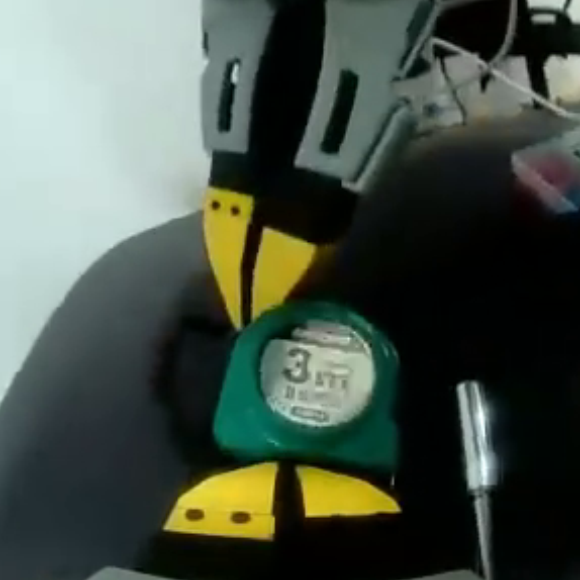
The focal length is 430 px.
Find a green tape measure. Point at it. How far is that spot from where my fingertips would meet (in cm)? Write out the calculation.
Where the fingertips would meet: at (276, 440), depth ≈ 12.4 cm
Green tape measure: at (308, 391), depth ≈ 12.6 cm
Ahead = object depth - fingertip depth = 12.6 - 12.4 = 0.2 cm
Right of the fingertips ≈ 1.0 cm
Down from the fingertips ≈ -1.6 cm
Total distance = √(ahead² + right² + down²) = √(0.2² + 1.0² + (-1.6)²) = 1.9 cm
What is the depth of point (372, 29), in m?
0.107
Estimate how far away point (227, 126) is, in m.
0.147
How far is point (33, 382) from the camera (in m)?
0.272
